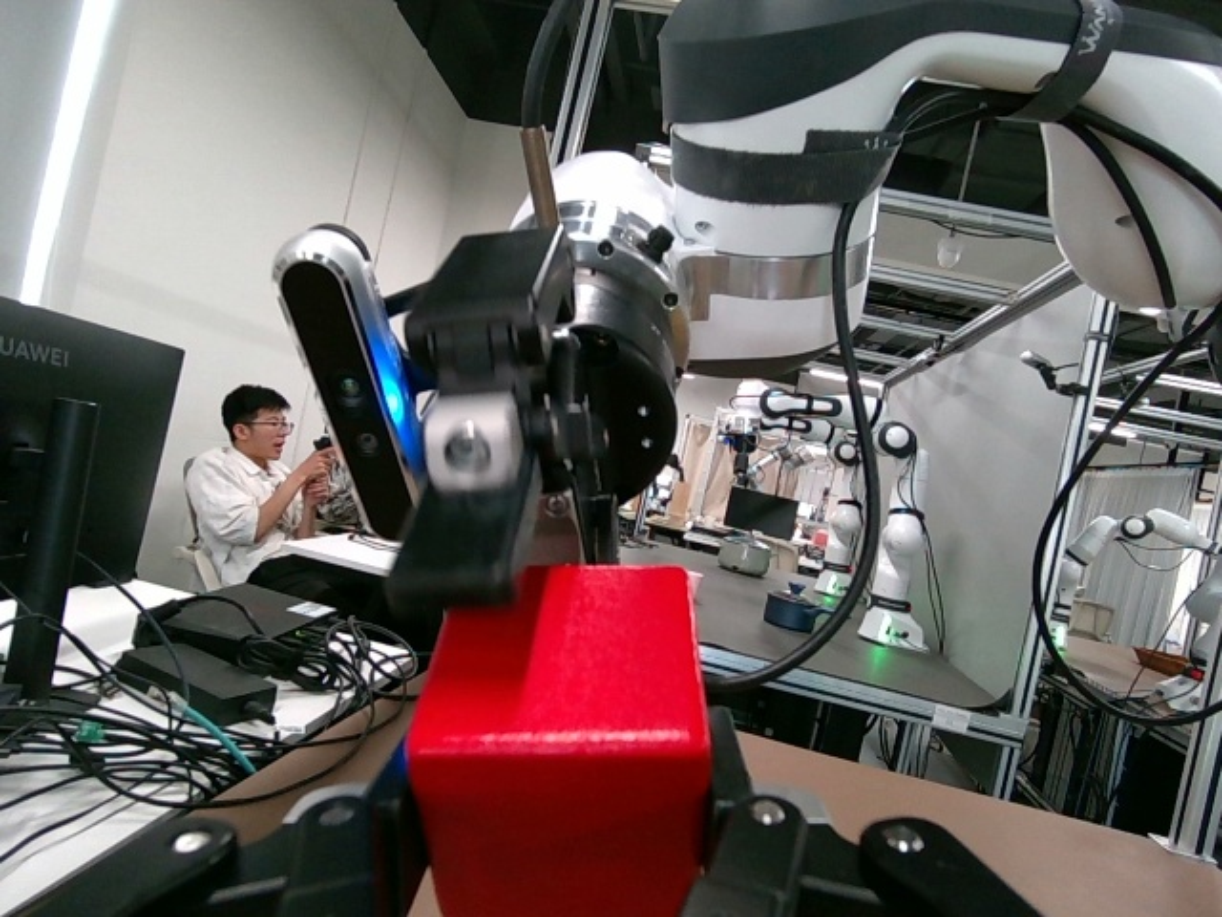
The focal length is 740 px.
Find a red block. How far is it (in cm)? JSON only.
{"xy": [558, 740], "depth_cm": 11.1}
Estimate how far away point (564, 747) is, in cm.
11.0
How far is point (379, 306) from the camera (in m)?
0.17
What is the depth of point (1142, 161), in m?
0.31
